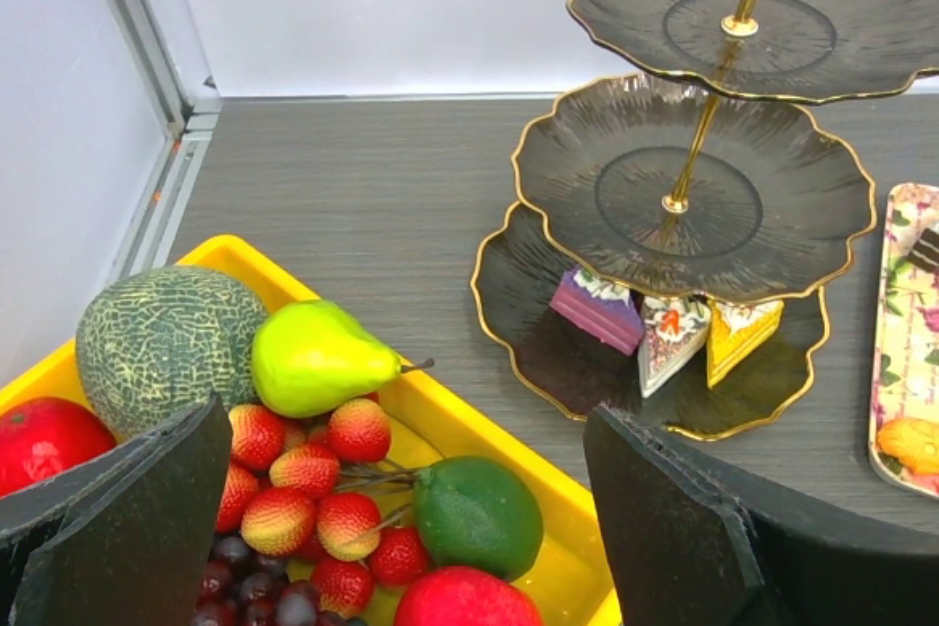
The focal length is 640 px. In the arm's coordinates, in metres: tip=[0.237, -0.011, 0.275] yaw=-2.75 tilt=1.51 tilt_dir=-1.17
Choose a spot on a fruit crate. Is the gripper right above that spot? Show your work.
Fruit crate: pixel (569, 581)
Going straight down, the gripper lands at: (434, 611)
Offset right in the image ≈ 0.078 m
Offset up in the image ≈ 0.033 m
Image right, in the arm's axes = (cos(yaw), sin(yaw)) = (cos(-2.75), sin(-2.75)) = (-0.924, -0.382)
Image up, in the arm's axes = (-sin(yaw), cos(yaw)) = (0.382, -0.924)
Move = offset right * image right + offset up * image up = 0.078 * (-0.924, -0.382) + 0.033 * (0.382, -0.924) = (-0.059, -0.060) m
New position = tip + move = (0.237, -0.011) + (-0.059, -0.060) = (0.178, -0.071) m
Length of the move = sqrt((-0.059)^2 + (-0.060)^2) = 0.084 m
Lined up (within 0.02 m)? 0.084 >= 0.02, so no
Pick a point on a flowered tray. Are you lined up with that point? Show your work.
Flowered tray: pixel (904, 377)
Going straight down, the gripper lands at: (434, 611)
Offset right in the image ≈ 0.331 m
Offset up in the image ≈ 0.165 m
Image right, in the arm's axes = (cos(yaw), sin(yaw)) = (cos(-2.75), sin(-2.75)) = (-0.924, -0.382)
Image up, in the arm's axes = (-sin(yaw), cos(yaw)) = (0.382, -0.924)
Move = offset right * image right + offset up * image up = 0.331 * (-0.924, -0.382) + 0.165 * (0.382, -0.924) = (-0.243, -0.279) m
New position = tip + move = (0.237, -0.011) + (-0.243, -0.279) = (-0.006, -0.290) m
Length of the move = sqrt((-0.243)^2 + (-0.279)^2) = 0.370 m
Lined up (within 0.02 m)? 0.370 >= 0.02, so no
